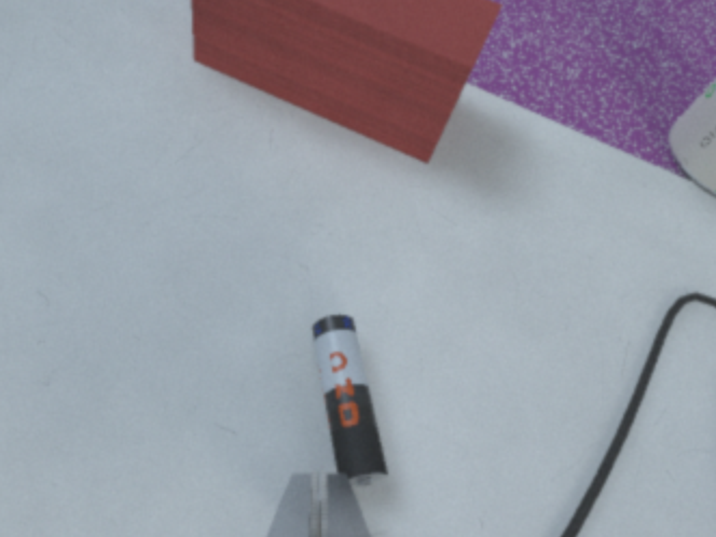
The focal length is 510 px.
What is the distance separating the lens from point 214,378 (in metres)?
0.157

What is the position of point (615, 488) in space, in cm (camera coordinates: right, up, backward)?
(8.2, -7.1, -16.9)

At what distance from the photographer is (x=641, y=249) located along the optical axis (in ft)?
0.776

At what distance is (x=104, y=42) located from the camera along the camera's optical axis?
234mm

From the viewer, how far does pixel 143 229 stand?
0.595 feet

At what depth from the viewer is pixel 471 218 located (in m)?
0.223

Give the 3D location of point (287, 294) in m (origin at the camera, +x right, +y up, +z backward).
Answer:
(-0.026, -0.009, -0.180)

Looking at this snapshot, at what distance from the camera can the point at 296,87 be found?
0.757 ft

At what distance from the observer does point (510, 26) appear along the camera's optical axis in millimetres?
326

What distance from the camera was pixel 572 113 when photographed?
28.7 cm
